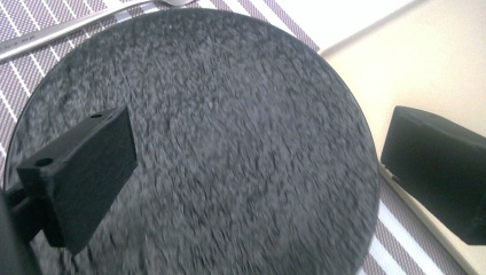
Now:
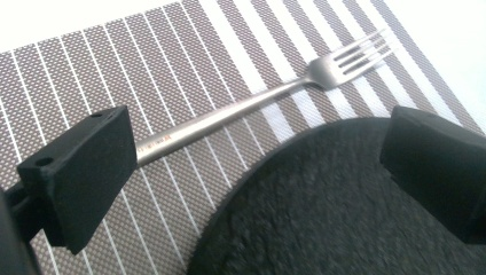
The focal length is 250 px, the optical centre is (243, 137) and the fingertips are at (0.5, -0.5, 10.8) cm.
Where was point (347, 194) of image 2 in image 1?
[178, 63]
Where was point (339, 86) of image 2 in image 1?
[186, 4]
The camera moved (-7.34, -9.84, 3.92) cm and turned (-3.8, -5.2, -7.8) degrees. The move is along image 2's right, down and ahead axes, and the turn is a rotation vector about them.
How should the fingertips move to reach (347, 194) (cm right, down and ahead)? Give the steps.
Match in image 1: (178, 63)
Lens distortion: small
Corrected for the turn = (178, 63) rotated by (3.8, 5.2, 7.8) degrees = (212, 39)
Disparity in y = 39 - 194 = -155 px
Pixels from centre = 39 - 137 = -98 px
Depth = (focal length * move down - pixels from centre * move ahead) / disparity = (250 * (-9.84) - (-98) * 3.92) / (-155) = (-2460 - (-384.16)) / (-155) = -2075.84 / (-155) = 13.4 cm
Right of the camera = (x - centre x) * depth / focal length = (347 - 243) * 13.4 / 250 = 5.6 cm
Down from the camera = (y - centre y) * depth / focal length = (194 - 137) * 13.4 / 250 = 3.1 cm
From the fingertips = (right, down, depth) - fingertips = (5.6, 3.1, 13.4) - (0.5, -0.5, 10.8) = (5.1, 3.6, 2.6) cm
Between the fingers? no
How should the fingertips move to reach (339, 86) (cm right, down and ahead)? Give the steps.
Match in image 1: (186, 4)
Lens distortion: small
Corrected for the turn = (186, 4) rotated by (3.8, 5.2, 7.8) degrees = (228, -21)
Disparity in x = 228 - 339 = -111 px
Pixels from centre = 228 - 243 = -15 px
Depth = (focal length * move right - pixels from centre * move ahead) / disparity = (250 * (-7.34) - (-15) * 3.92) / (-111) = (-1835 - (-58.8)) / (-111) = -1776.2 / (-111) = 16.0 cm
Right of the camera = (x - centre x) * depth / focal length = (339 - 243) * 16.0 / 250 = 6.1 cm
Down from the camera = (y - centre y) * depth / focal length = (86 - 137) * 16.0 / 250 = -3.3 cm
From the fingertips = (right, down, depth) - fingertips = (6.1, -3.3, 16.0) - (0.5, -0.5, 10.8) = (5.6, -2.8, 5.2) cm
Between the fingers? no
